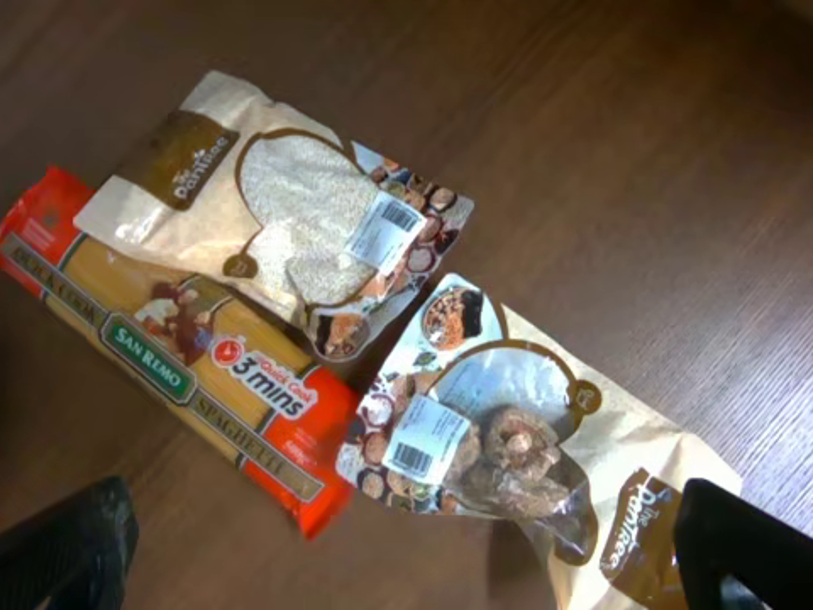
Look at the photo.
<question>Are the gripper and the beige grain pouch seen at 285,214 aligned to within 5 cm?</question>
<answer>No</answer>
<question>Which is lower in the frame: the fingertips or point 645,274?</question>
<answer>The fingertips are lower in the frame.</answer>
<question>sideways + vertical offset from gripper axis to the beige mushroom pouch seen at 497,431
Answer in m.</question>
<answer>The sideways and vertical offset from the gripper's axis to the beige mushroom pouch seen at 497,431 is 0.055 m right and 0.143 m down.</answer>
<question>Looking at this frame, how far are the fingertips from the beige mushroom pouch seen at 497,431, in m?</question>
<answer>Measured from the fingertips, the beige mushroom pouch seen at 497,431 is 0.259 m away.</answer>
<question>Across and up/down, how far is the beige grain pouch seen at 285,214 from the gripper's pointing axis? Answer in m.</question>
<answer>In gripper coordinates, pointing the fingers straight at the beige grain pouch seen at 285,214 calls for a shift of 0.085 m left and 0.029 m down.</answer>
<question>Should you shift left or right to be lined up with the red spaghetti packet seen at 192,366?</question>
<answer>To bring the tool in line with the red spaghetti packet seen at 192,366, nudge it left.</answer>
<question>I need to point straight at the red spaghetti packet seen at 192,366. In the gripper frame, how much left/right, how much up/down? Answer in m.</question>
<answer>Aligning the claw with the red spaghetti packet seen at 192,366 in the tool frame takes 0.140 m left and 0.113 m down.</answer>
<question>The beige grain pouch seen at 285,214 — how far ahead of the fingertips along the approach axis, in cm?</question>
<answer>Measured along the approach axis, the fingertips are short of the beige grain pouch seen at 285,214 by 29.3 cm.</answer>
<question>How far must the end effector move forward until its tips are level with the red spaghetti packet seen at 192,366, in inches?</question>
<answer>To be level with the red spaghetti packet seen at 192,366, the gripper must still advance 9.2 in.</answer>
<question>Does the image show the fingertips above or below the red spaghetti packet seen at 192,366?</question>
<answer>The fingertips appear below the red spaghetti packet seen at 192,366 in the image.</answer>
